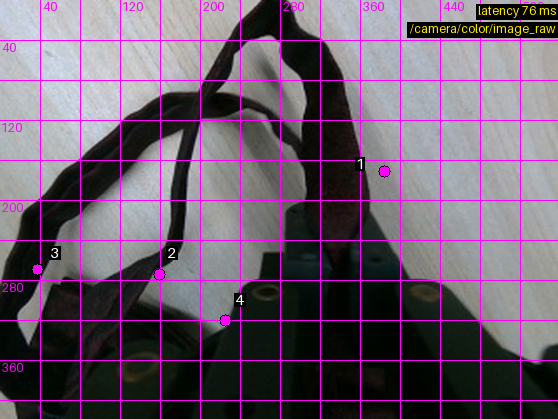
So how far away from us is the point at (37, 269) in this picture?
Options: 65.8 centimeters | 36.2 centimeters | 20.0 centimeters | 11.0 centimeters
11.0 centimeters
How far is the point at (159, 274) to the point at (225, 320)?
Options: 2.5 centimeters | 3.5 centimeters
2.5 centimeters
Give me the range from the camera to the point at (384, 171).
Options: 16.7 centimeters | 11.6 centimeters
11.6 centimeters
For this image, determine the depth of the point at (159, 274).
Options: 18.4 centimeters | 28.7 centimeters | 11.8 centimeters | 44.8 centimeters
11.8 centimeters
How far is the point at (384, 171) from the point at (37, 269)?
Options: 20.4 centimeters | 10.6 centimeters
10.6 centimeters
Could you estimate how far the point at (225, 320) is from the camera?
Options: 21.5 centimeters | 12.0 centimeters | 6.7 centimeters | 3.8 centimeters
12.0 centimeters
